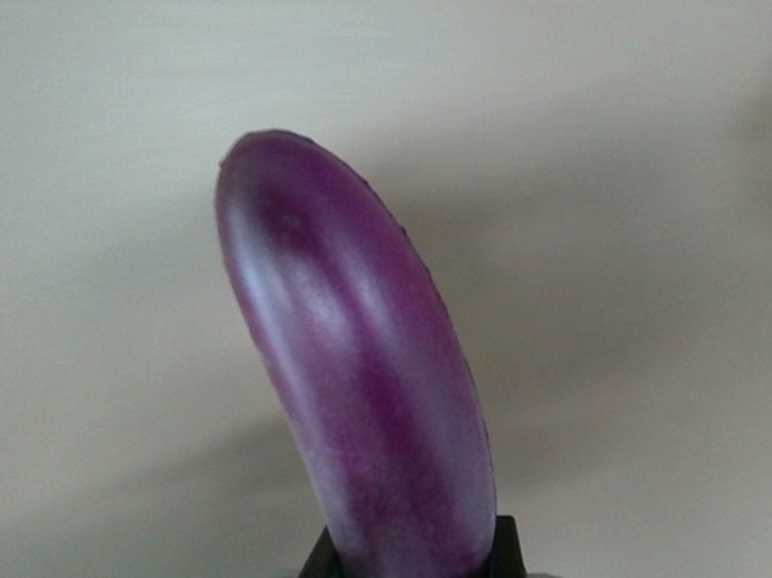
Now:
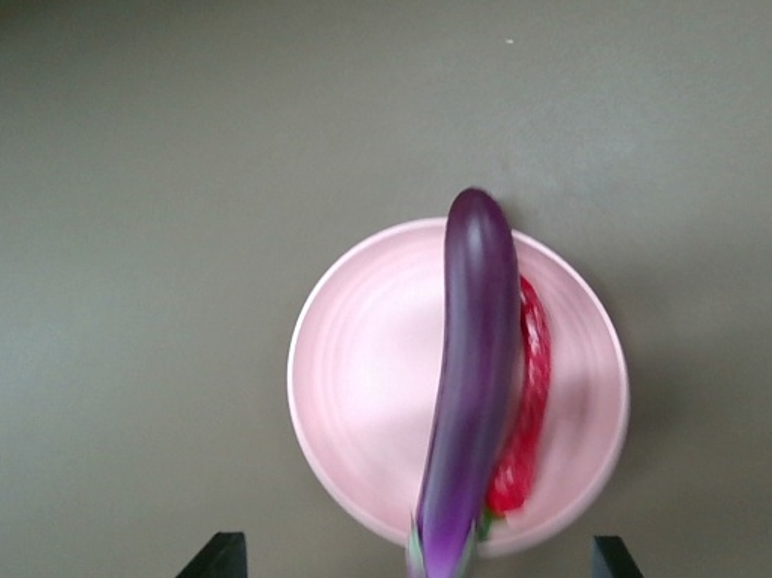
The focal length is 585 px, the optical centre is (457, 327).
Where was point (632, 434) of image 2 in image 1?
out of view
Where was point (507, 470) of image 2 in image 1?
out of view
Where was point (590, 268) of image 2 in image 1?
out of view
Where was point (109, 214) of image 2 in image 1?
out of view
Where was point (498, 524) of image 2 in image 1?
out of view
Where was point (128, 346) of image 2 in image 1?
out of view
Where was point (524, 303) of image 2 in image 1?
out of view
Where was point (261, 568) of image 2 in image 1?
out of view
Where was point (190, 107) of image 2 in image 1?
out of view
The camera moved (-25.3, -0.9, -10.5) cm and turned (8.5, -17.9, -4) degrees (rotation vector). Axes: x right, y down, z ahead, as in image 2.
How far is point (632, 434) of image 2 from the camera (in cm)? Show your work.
Same point in image 1: out of view, so can't triangulate
Depth ~ 34.4 cm
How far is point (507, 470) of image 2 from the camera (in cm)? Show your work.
Same point in image 1: out of view, so can't triangulate
Depth ~ 32.9 cm
